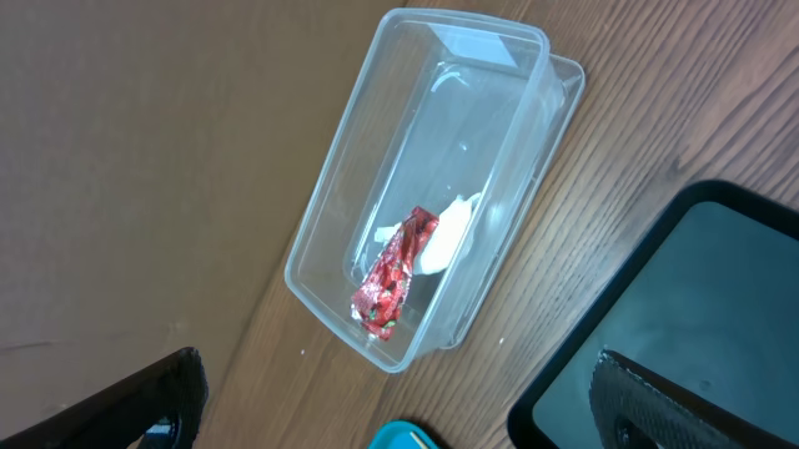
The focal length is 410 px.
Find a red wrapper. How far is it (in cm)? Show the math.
Pixel: (378, 298)
Edge pixels: (366, 328), (418, 208)
Span in pixels = sqrt((418 - 366)**2 + (328 - 208)**2) = 131 px
True span ~ 13.1 cm
Depth = focal length * true span / span in pixels = 410 * 13.1 / 131 = 41.0 cm
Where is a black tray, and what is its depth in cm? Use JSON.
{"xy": [772, 216], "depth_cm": 28.9}
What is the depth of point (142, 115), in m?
0.390
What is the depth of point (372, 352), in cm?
37.3
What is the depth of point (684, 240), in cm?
32.3
